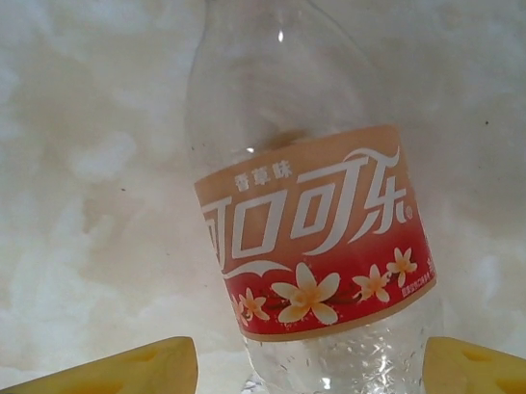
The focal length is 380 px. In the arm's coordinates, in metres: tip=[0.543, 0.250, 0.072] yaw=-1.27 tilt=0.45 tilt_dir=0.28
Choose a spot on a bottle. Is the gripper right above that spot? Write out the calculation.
Bottle: pixel (302, 186)
Where the gripper would land: (308, 300)
Gap right in the picture ≈ -0.002 m
Gap up in the picture ≈ 0.041 m
Picture right, in the arm's axes = (cos(yaw), sin(yaw)) = (cos(-1.27), sin(-1.27)) = (0.296, -0.955)
Picture up, in the arm's axes = (-sin(yaw), cos(yaw)) = (0.955, 0.296)
Move = gap right × picture right + gap up × picture up = -0.002 × (0.296, -0.955) + 0.041 × (0.955, 0.296) = (0.039, 0.014) m
Goal = tip + move = (0.543, 0.250) + (0.039, 0.014) = (0.582, 0.264) m
Distance to move = √(0.039² + 0.014²) = 0.041 m
Lined up (within 0.02 m)? 0.041 ≥ 0.02, so no
